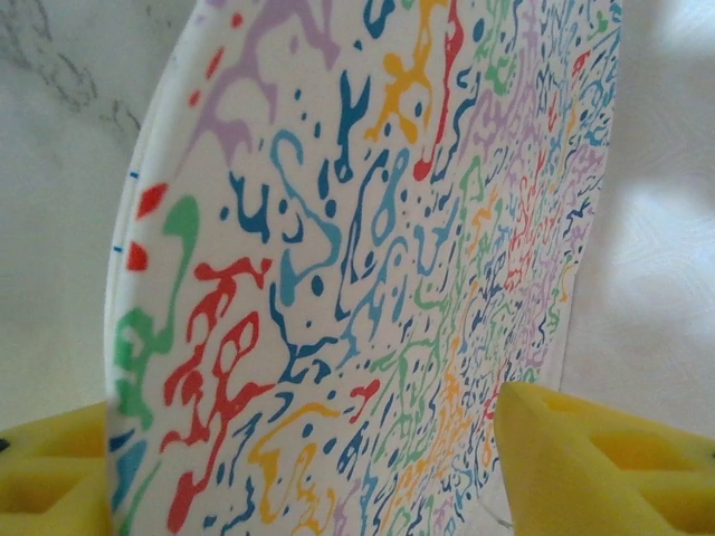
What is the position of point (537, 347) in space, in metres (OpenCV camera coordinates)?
(0.106, 0.048, 0.253)

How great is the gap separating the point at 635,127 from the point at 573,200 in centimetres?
6.0

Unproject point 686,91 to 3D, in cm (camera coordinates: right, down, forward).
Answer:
(16.3, -8.6, 21.4)

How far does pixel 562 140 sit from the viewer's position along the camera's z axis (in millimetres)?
187

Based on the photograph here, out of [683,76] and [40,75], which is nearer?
[40,75]

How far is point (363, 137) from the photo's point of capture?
8.2cm

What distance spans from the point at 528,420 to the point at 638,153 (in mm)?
227

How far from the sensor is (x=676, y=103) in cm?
21.9

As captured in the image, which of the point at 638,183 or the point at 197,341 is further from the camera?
the point at 638,183

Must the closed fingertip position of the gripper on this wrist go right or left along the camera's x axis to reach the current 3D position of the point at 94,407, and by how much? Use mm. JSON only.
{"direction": "left", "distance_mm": 47}

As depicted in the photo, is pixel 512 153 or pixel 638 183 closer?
pixel 512 153

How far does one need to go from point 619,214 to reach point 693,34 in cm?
10.1

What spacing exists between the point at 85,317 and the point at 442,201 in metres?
0.087

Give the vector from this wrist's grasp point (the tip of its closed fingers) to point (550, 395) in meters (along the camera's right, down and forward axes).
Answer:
(0.036, -0.005, -0.013)

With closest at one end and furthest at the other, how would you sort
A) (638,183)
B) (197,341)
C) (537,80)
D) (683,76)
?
(197,341) → (537,80) → (683,76) → (638,183)

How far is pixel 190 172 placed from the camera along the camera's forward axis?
55 mm

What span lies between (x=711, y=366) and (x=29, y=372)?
1.147 feet

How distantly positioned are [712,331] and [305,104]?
305 mm

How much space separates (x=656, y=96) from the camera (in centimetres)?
22.3

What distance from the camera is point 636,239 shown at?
268mm

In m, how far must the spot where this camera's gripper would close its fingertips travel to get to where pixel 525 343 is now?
0.164

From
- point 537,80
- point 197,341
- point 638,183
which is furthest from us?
point 638,183

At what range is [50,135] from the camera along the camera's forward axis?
0.229 feet

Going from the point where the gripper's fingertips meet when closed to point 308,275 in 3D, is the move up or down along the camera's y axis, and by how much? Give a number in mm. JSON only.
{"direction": "up", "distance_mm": 28}

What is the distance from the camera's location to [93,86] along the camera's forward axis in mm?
72

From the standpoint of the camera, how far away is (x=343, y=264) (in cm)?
8.9

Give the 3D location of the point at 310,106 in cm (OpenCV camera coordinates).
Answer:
(-0.7, -2.5, 6.9)
